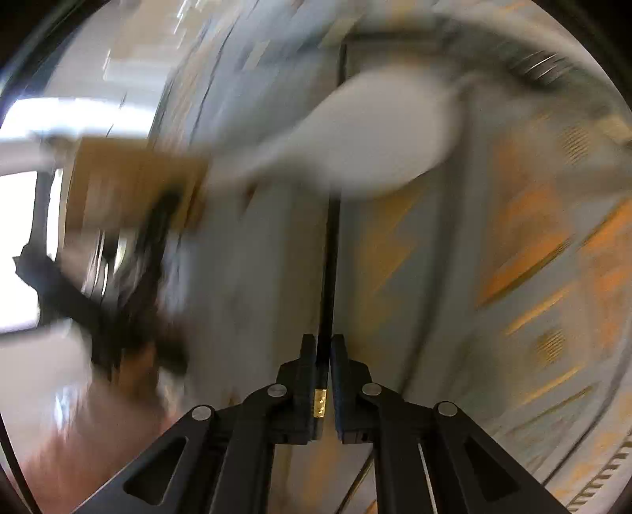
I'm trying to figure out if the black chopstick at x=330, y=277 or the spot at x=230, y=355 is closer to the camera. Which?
The black chopstick at x=330, y=277.
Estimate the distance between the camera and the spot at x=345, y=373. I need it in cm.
Roughly 8.9cm.
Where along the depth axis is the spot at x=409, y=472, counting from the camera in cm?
Roughly 4.2cm.
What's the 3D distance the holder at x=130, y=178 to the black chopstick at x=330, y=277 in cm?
Roughly 16.5cm.
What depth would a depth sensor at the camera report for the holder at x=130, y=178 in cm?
Roughly 13.1cm.
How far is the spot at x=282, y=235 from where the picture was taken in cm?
Roughly 15.0cm.
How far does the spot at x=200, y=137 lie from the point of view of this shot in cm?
Roughly 19.6cm.
